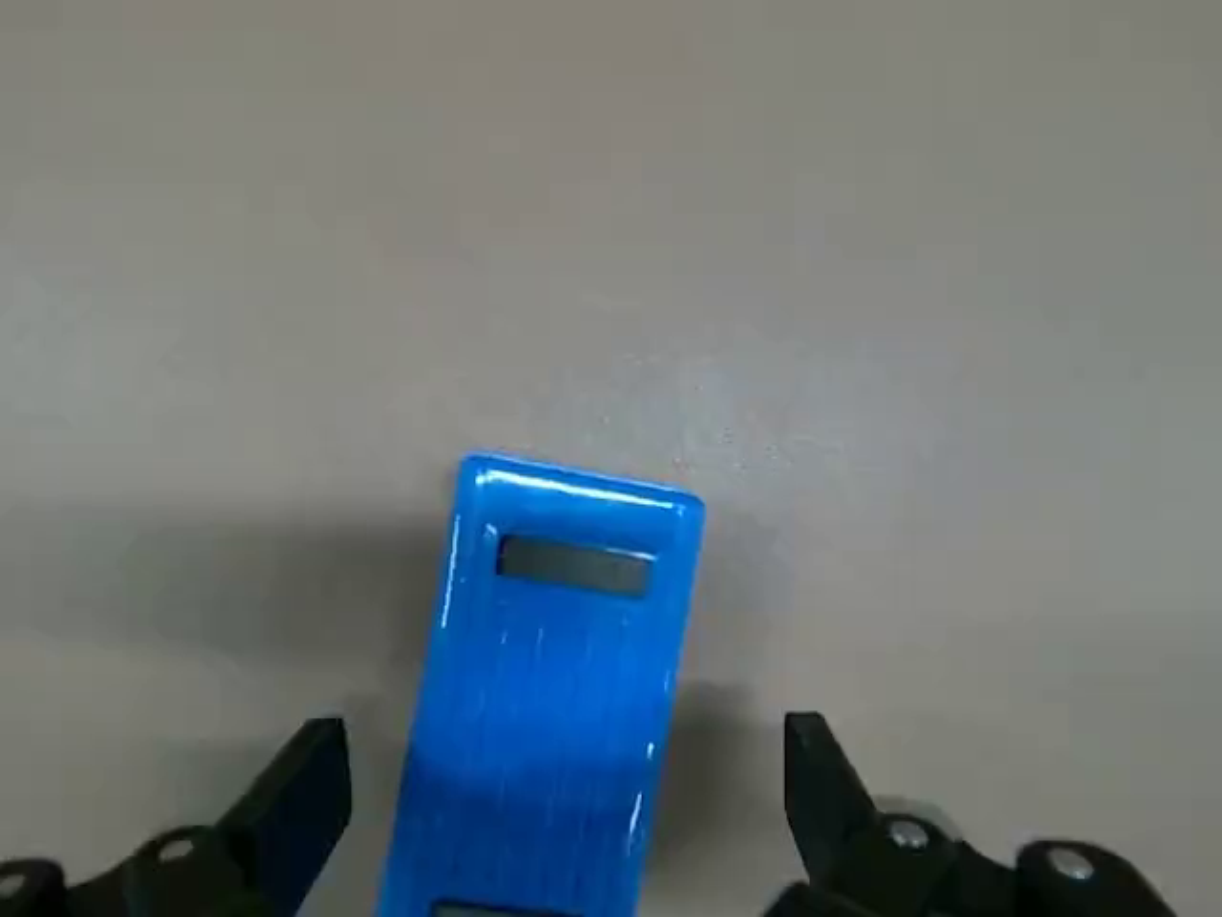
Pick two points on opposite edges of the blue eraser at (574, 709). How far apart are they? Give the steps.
Real size ≈ 5.0 cm
Endpoints: (423, 682), (667, 727)
Apparent size = √((667 - 423)² + (727 - 682)²) = 248 px
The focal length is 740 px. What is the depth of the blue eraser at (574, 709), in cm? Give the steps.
Distance = focal length · real size / apparent size = 740 · 5.0 / 248 = 14.9 cm
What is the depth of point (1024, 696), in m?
0.18
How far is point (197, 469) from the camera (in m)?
0.18
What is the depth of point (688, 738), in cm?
17.8
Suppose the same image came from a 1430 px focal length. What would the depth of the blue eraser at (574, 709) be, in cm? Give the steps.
Distance = focal length · real size / apparent size = 1430 · 5.0 / 248 = 28.8 cm
